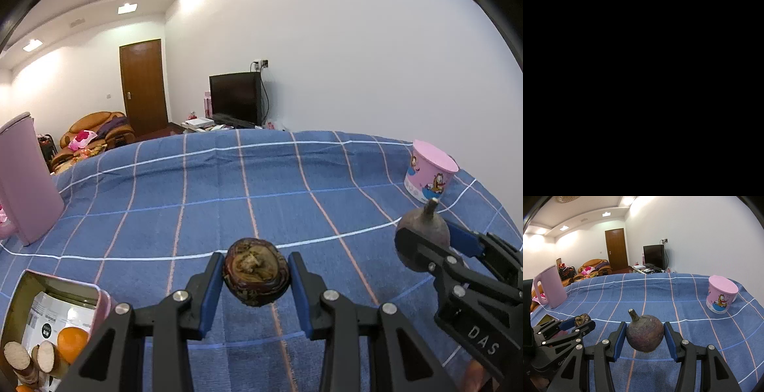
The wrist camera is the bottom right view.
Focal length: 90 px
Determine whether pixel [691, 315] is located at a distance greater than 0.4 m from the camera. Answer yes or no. no
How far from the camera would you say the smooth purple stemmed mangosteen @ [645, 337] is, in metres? about 0.092 m
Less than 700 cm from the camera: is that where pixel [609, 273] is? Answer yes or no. yes
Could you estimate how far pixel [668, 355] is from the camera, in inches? about 5.4 in
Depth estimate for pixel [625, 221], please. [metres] about 3.035 m
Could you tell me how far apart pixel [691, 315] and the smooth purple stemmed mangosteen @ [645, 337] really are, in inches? about 6.8 in
